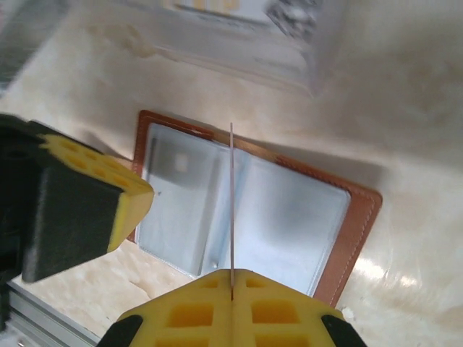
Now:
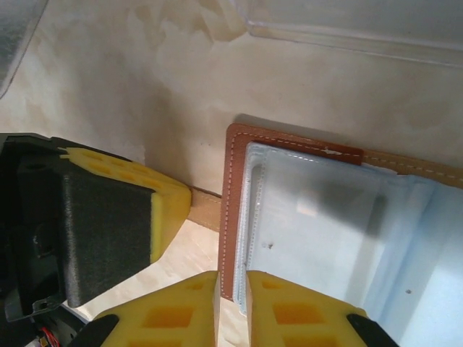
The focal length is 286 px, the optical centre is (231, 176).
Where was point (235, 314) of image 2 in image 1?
[138, 257]
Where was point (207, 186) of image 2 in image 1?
[124, 153]
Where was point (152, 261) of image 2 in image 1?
moved
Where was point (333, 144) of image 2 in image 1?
[197, 127]
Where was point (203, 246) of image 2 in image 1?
hidden
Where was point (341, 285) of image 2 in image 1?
[197, 220]
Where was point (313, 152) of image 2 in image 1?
[186, 131]
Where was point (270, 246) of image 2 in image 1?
[159, 194]
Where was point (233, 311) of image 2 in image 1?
[136, 255]
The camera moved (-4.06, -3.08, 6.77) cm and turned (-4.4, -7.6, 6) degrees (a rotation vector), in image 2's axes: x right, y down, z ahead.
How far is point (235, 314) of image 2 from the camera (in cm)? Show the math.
Match in image 1: (138, 257)
Lens distortion: small
Without the rotation = (138, 257) rotated by (4.4, 7.6, -6) degrees = (187, 238)
Shift in y = 238 - 314 = -76 px
Pixels from centre = 238 - 176 = 62 px
Depth = (focal length * move down - pixels from centre * move ahead) / shift = (286 * (-3.08) - 62 * 6.77) / (-76) = (-880.88 - 419.74) / (-76) = -1300.62 / (-76) = 17.1 cm
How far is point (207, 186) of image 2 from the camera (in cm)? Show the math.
Match in image 1: (124, 153)
Lens distortion: small
Without the rotation = (124, 153) rotated by (4.4, 7.6, -6) degrees = (162, 141)
Shift in x = 162 - 207 = -45 px
Pixels from centre = 162 - 231 = -69 px
Depth = (focal length * move right - pixels from centre * move ahead) / shift = (286 * (-4.06) - (-69) * 6.77) / (-45) = (-1161.16 - (-467.13)) / (-45) = -694.03 / (-45) = 15.4 cm
